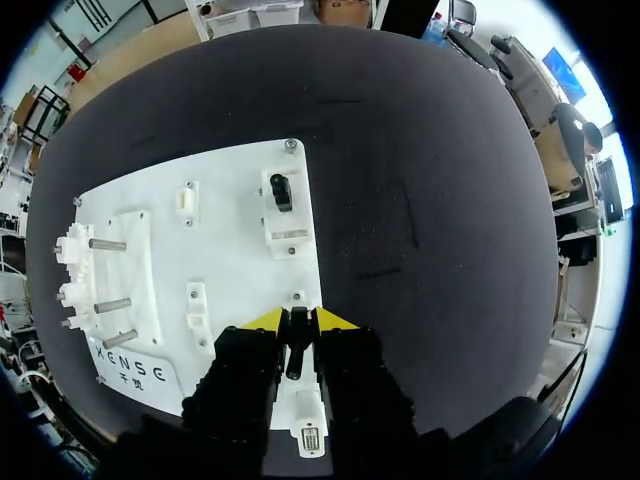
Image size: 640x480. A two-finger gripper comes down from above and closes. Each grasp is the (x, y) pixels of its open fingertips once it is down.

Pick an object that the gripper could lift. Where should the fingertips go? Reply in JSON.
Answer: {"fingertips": [[253, 182], [314, 228]]}

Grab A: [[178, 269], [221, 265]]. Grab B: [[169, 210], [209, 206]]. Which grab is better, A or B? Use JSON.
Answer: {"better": "B", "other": "misses"}

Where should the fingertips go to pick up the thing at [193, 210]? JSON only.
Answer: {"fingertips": [[171, 206], [207, 203]]}

